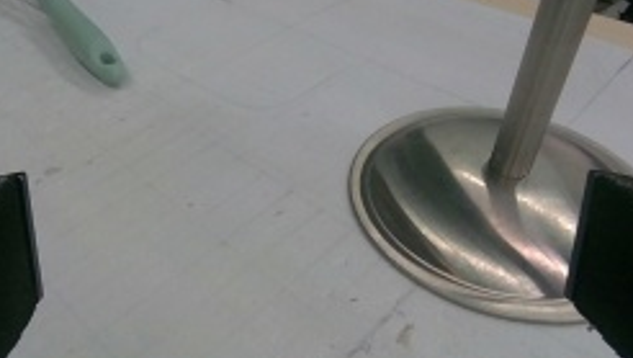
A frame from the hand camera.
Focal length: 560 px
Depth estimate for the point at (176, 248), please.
25.3 cm
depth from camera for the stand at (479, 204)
27.3 cm
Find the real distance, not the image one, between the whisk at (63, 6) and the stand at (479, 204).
31.9 cm
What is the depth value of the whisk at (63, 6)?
38.9 cm
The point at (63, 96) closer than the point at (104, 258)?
No
